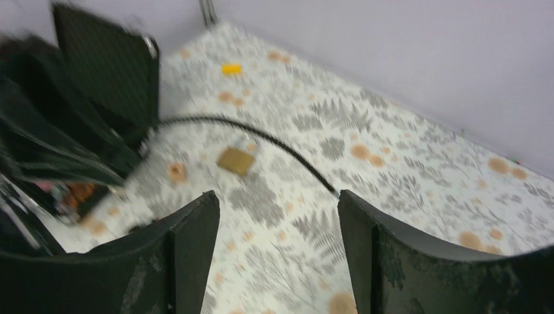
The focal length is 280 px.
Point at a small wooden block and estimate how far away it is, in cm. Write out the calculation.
Pixel: (235, 161)
Edge pixels: (221, 154), (250, 167)
Size in pixels = √((250 − 221)² + (167 − 154)²) = 32 px
Physical size ≈ 7.0 cm
Depth = focal length × physical size ÷ size in pixels = 280 × 7.0 ÷ 32 = 61.2 cm
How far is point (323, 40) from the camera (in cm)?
72.5
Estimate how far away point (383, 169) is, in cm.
59.5
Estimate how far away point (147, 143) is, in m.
0.61
